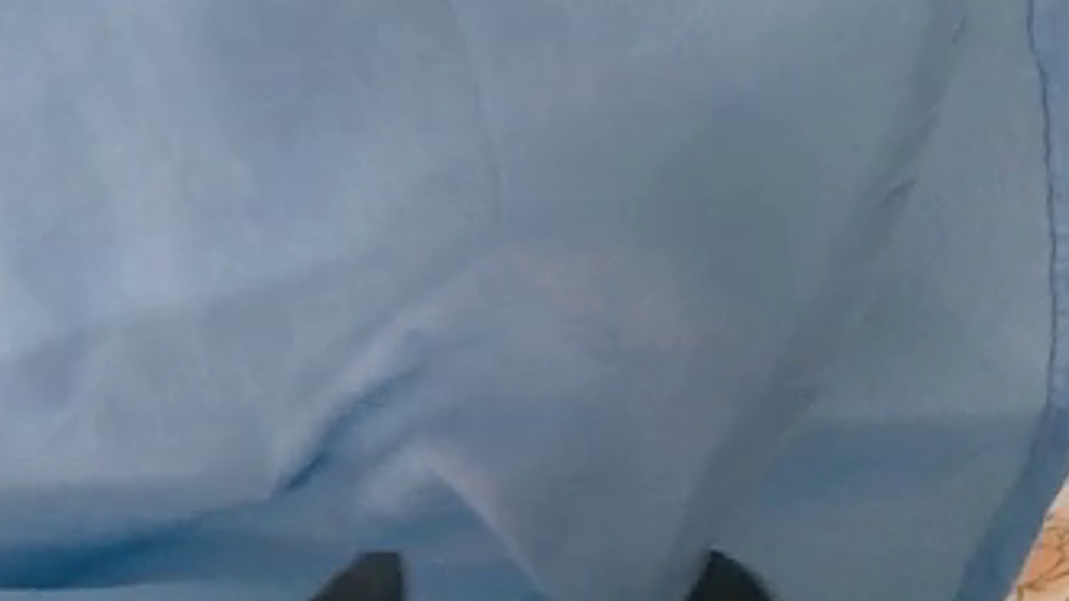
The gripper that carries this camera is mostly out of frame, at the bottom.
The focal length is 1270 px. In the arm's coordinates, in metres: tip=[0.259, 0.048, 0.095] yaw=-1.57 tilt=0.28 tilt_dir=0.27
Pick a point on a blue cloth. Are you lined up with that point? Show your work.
Blue cloth: at (176, 114)
Spot straight below the gripper: (571, 360)
Error right in the picture ≈ -0.062 m
Error up in the picture ≈ 0.029 m
Picture right, in the arm's axes = (cos(yaw), sin(yaw)) = (cos(-1.57), sin(-1.57)) = (0.001, -1.000)
Picture up, in the arm's axes = (-sin(yaw), cos(yaw)) = (1.000, 0.001)
Move = error right × picture right + error up × picture up = -0.062 × (0.001, -1.000) + 0.029 × (1.000, 0.001) = (0.029, 0.062) m
New position = tip + move = (0.259, 0.048) + (0.029, 0.062) = (0.288, 0.110) m
Length of the move = √(0.029² + 0.062²) = 0.068 m
Lined up (within 0.02 m)? 0.068 ≥ 0.02, so no
